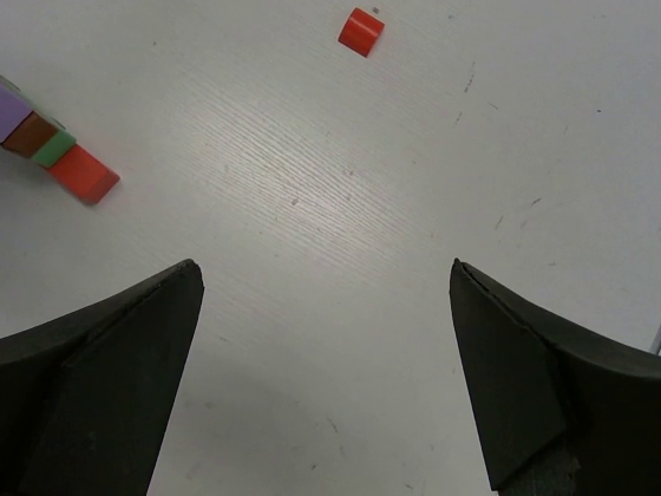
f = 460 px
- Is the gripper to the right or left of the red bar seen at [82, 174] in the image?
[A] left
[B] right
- B
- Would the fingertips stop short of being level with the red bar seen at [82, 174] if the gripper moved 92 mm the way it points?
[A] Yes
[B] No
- A
